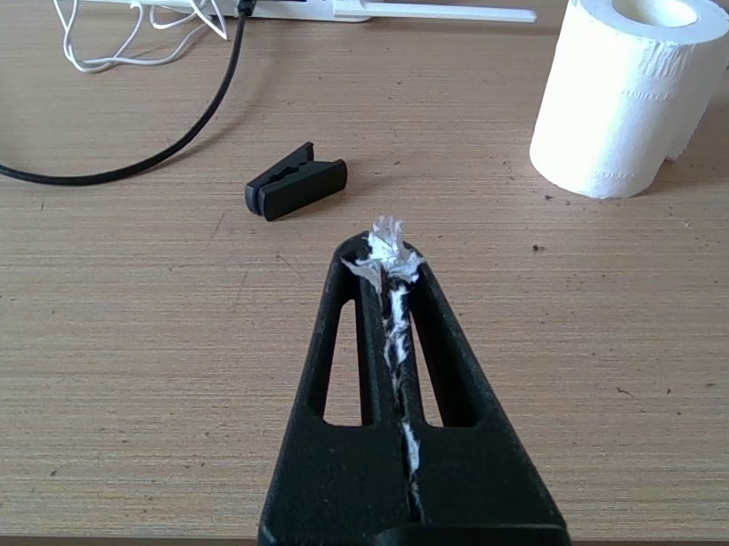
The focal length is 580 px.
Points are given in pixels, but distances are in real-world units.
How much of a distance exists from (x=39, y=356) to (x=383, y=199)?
0.706 ft

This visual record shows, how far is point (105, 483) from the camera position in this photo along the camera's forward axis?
0.241 m

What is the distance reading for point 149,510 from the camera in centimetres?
23.4

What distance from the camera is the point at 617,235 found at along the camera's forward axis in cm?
35.2

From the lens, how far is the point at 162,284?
0.315m

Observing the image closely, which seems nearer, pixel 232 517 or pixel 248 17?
pixel 232 517

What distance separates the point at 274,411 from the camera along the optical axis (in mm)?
266

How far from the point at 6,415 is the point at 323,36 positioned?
1.283 feet

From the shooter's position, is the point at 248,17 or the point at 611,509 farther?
the point at 248,17

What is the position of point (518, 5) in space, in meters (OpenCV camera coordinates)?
(0.145, -0.253, 0.555)

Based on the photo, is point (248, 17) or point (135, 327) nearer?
point (135, 327)

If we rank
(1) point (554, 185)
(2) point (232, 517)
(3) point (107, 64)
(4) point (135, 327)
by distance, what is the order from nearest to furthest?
1. (2) point (232, 517)
2. (4) point (135, 327)
3. (1) point (554, 185)
4. (3) point (107, 64)

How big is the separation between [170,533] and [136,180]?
233 mm

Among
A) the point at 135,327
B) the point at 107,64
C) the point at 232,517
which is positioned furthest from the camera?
the point at 107,64

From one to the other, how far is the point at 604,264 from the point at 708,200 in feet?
0.332

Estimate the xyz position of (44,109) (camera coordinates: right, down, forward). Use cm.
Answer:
(-24.5, -12.5, 42.6)

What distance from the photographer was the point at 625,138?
1.106ft

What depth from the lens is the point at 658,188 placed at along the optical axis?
384 mm

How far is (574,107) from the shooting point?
13.40 inches

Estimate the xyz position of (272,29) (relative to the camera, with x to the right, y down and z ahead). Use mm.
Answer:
(-83, -218, 513)

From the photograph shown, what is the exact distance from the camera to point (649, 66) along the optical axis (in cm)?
30.4

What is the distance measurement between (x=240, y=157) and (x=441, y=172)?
0.136 m

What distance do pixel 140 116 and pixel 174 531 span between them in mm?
309
